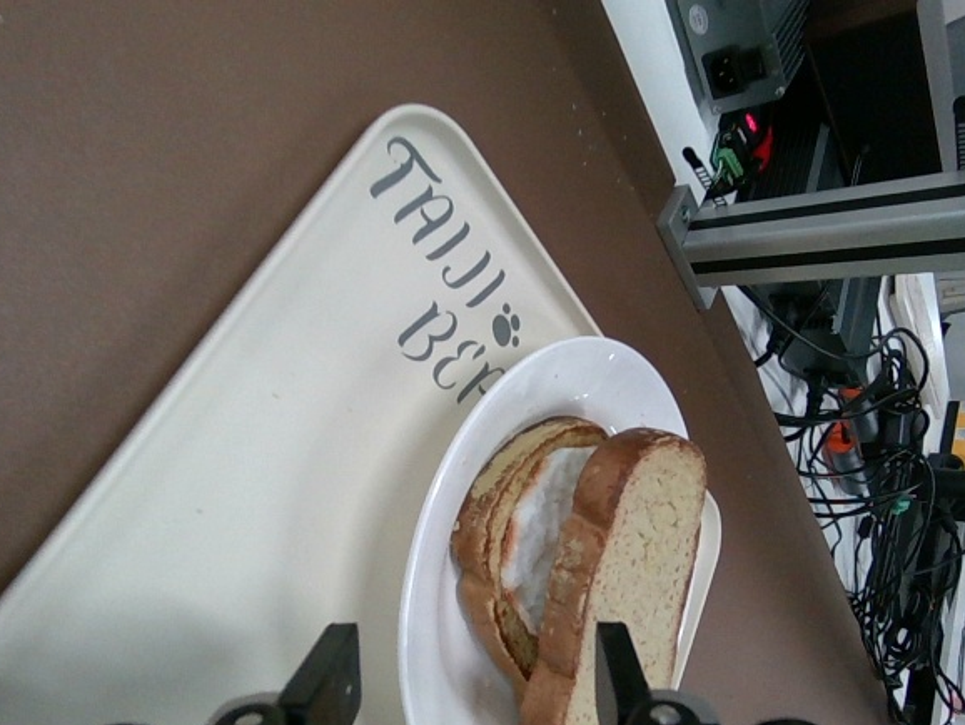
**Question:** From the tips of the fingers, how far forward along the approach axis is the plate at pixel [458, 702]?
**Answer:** 0.115 m from the fingertips.

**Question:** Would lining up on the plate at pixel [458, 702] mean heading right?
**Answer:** No.

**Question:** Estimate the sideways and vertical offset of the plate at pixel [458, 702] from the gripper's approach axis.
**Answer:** Shift 0.016 m left and 0.079 m down.

